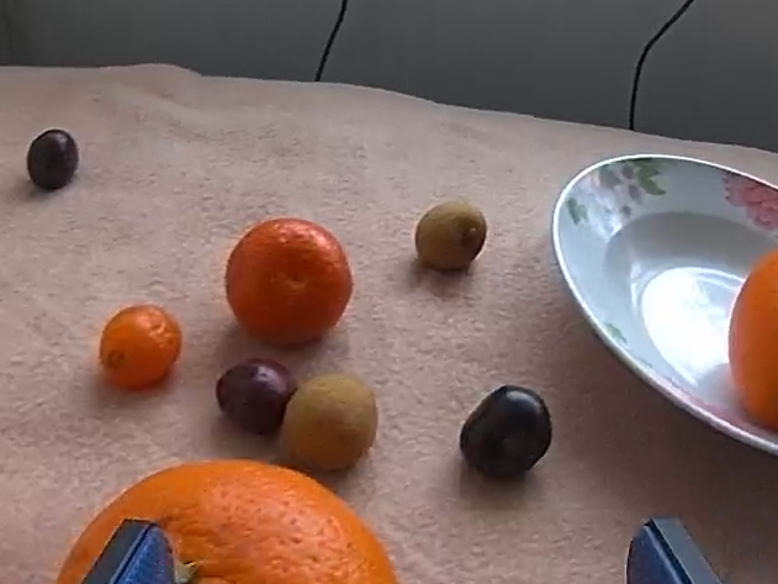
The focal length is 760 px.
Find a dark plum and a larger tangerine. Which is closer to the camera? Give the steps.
Dark plum: at (506, 430), depth ≈ 21.1 cm
Larger tangerine: at (290, 279), depth ≈ 23.4 cm
Depths: 21.1 < 23.4
Closer: dark plum
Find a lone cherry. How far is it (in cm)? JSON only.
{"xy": [53, 158], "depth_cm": 28.6}
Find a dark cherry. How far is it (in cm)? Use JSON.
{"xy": [253, 396], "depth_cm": 21.5}
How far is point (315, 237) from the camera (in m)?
0.240
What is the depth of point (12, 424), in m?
0.203
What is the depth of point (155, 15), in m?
0.490
